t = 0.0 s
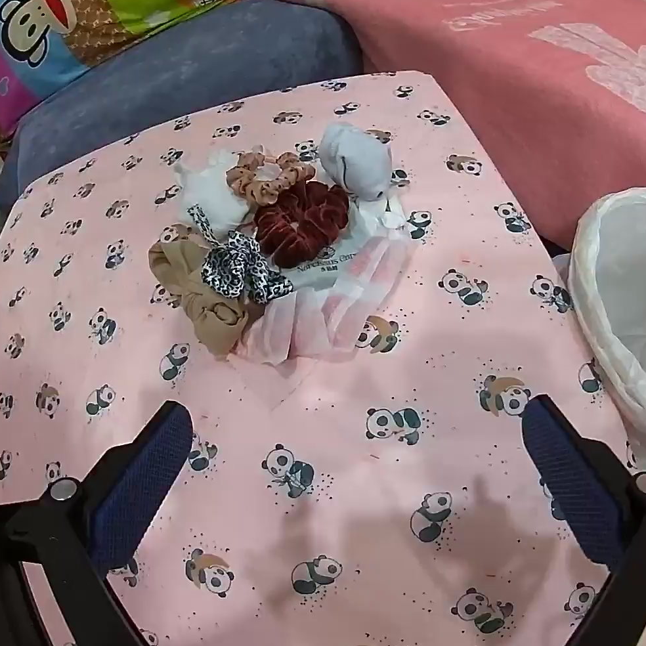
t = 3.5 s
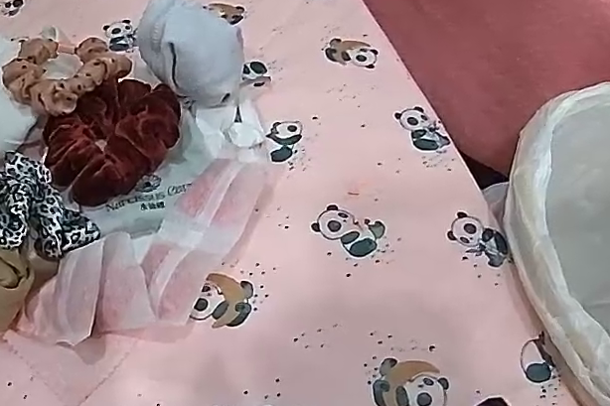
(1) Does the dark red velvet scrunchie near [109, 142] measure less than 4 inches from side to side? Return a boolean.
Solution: true
